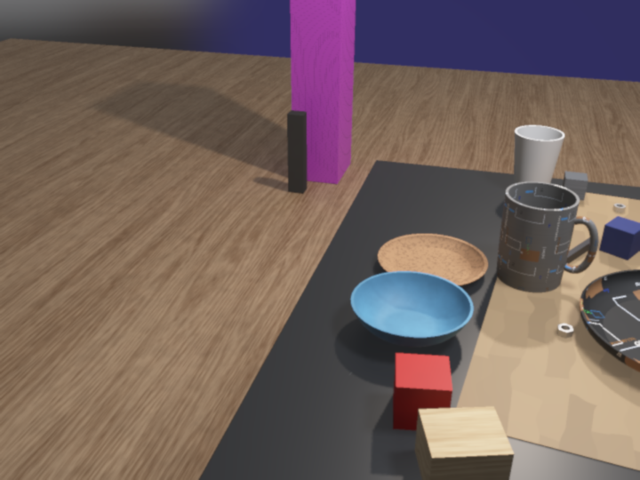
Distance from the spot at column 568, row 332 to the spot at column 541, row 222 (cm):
13.3
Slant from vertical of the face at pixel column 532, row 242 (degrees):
1
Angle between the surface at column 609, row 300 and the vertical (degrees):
67
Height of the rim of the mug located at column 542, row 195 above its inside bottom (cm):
10.8
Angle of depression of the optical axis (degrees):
28
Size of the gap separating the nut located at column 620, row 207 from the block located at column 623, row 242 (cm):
11.0
